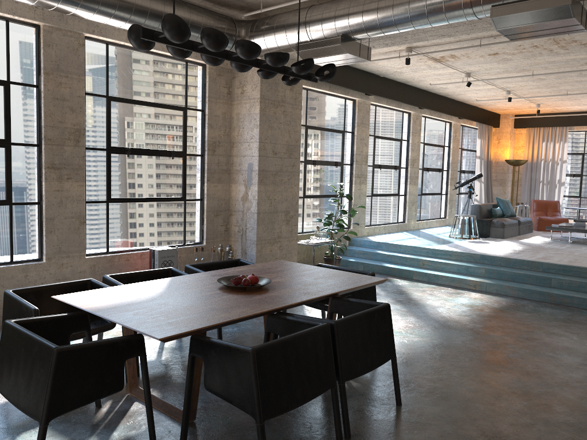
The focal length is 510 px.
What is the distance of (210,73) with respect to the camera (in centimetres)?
708

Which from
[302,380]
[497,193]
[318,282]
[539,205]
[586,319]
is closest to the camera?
[302,380]

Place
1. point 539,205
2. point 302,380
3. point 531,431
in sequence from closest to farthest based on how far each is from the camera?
point 302,380
point 531,431
point 539,205

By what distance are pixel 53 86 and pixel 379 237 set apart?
263 inches

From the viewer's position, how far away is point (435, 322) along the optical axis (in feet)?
19.3

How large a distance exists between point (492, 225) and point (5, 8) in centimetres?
933

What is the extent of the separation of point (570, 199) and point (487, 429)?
43.4 ft

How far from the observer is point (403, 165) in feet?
38.0

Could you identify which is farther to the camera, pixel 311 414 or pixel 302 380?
pixel 311 414

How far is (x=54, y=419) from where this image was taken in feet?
11.0

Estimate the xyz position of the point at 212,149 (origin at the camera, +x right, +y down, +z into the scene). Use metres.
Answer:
(-1.15, -1.00, 7.22)

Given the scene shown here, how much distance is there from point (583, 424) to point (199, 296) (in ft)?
9.31

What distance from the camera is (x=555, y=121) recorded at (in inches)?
572

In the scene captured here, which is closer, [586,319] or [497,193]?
[586,319]

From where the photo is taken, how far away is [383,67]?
9.26 meters

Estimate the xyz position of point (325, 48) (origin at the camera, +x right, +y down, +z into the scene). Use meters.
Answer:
(0.36, -1.96, 5.81)

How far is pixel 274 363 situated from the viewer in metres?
2.80

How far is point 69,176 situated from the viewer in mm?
5693

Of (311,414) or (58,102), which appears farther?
(58,102)

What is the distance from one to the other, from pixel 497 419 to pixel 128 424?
99.1 inches

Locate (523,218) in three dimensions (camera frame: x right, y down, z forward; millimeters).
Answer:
(5310, -33, 11729)

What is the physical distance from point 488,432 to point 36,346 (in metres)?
2.84

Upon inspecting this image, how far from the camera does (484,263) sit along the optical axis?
326 inches
